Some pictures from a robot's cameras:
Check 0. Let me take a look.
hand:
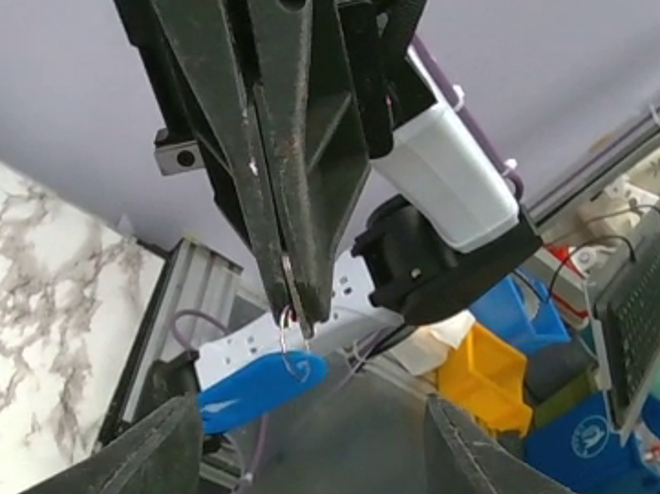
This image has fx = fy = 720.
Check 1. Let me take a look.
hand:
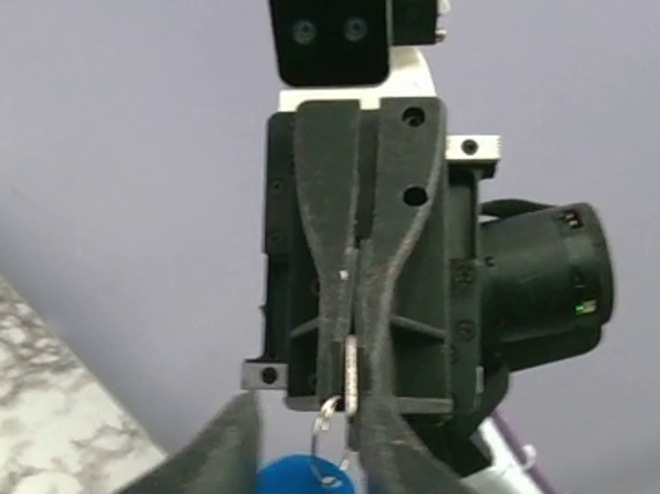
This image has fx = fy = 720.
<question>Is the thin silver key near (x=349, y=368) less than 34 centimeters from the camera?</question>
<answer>Yes</answer>
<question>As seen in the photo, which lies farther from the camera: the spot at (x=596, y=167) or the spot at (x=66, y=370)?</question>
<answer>The spot at (x=66, y=370)</answer>
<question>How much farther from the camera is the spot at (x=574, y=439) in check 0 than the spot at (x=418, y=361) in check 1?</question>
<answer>222.4 centimeters</answer>
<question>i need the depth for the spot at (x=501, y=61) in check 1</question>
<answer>68.2 centimeters</answer>
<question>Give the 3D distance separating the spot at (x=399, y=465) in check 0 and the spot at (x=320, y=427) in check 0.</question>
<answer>13.9 centimeters</answer>
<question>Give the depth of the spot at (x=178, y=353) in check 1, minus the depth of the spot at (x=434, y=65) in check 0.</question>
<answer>45.5 centimeters</answer>
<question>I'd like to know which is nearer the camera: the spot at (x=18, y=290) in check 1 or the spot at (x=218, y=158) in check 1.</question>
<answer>The spot at (x=218, y=158) in check 1</answer>
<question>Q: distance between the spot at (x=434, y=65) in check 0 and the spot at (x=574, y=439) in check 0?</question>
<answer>230.8 centimeters</answer>
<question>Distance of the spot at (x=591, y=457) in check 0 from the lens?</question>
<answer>233.5 centimeters</answer>
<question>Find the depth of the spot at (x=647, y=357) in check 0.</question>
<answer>84.6 centimeters</answer>
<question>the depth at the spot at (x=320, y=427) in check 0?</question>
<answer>92.4 centimeters</answer>
